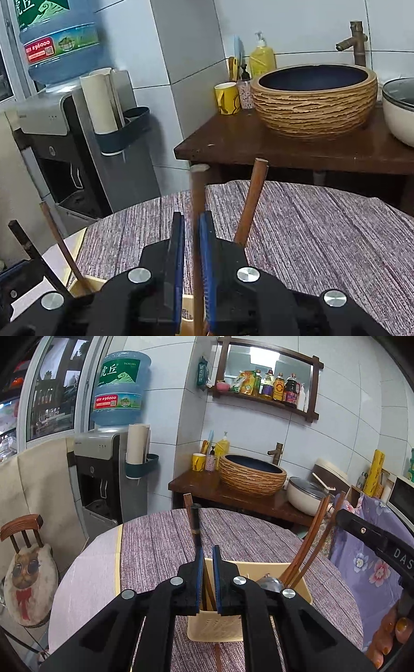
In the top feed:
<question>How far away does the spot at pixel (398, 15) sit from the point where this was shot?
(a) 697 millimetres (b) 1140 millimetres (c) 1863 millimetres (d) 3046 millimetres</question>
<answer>(a) 697 millimetres</answer>
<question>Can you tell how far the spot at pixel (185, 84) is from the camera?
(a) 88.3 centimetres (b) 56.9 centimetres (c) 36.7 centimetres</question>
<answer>(a) 88.3 centimetres</answer>
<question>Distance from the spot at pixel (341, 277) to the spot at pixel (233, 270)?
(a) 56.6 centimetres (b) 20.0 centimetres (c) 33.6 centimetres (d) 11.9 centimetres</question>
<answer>(c) 33.6 centimetres</answer>
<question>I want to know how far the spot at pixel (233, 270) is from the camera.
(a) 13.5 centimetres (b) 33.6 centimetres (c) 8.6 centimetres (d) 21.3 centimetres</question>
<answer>(c) 8.6 centimetres</answer>
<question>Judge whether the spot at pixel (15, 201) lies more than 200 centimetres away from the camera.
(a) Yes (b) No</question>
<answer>(b) No</answer>
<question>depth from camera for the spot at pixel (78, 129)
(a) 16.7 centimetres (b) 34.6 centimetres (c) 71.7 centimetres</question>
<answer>(c) 71.7 centimetres</answer>
